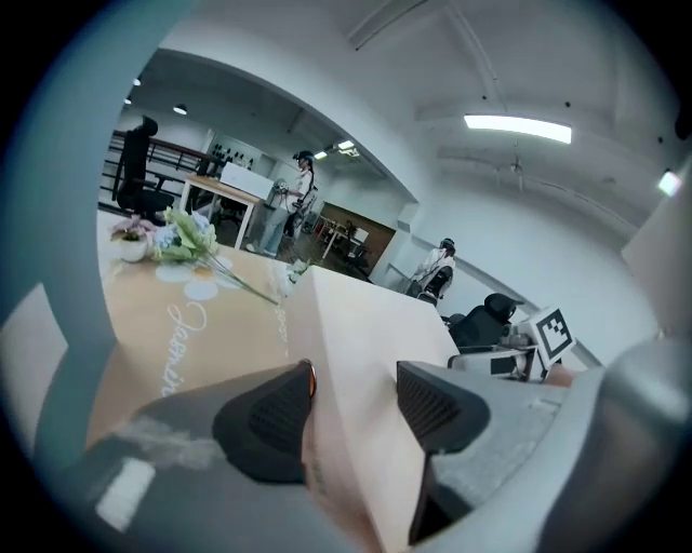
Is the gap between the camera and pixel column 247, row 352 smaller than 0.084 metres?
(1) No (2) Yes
(1) No
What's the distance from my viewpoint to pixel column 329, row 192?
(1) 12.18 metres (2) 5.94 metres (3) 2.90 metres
(2) 5.94 metres
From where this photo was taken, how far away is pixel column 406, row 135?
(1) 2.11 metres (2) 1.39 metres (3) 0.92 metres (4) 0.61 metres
(1) 2.11 metres
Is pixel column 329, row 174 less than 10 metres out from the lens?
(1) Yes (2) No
(1) Yes
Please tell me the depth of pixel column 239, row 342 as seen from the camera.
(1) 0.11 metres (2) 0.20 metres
(2) 0.20 metres
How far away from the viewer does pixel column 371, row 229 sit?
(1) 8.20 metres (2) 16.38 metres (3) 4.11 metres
(3) 4.11 metres
